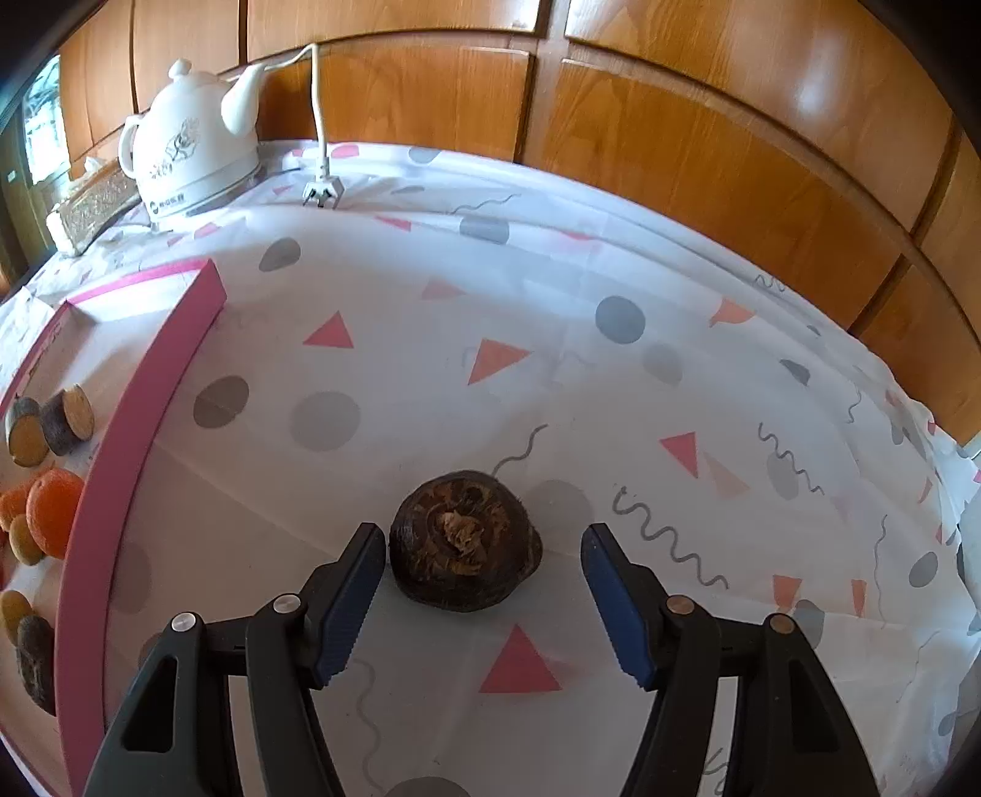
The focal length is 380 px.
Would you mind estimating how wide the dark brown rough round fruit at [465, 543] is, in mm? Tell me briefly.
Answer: It measures about 46 mm.
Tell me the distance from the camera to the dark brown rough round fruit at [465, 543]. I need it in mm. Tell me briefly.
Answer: Approximately 105 mm.
